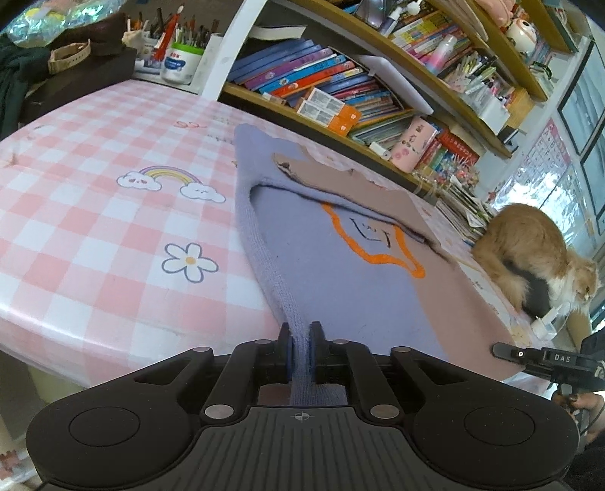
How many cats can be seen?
Just one
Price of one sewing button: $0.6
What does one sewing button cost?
$0.6
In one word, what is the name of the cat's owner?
Unknown
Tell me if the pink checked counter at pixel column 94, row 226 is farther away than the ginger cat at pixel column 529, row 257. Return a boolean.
False
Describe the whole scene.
A lavender and brownish-pink garment with an orange design lies on a table with a pink checked cover, and black gripper jaws are at its near edge. Behind it are shelves packed with books and other items. A ginger and white cat sits at the right, near a second gripper.
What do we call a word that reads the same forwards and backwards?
It is called a palindrome.
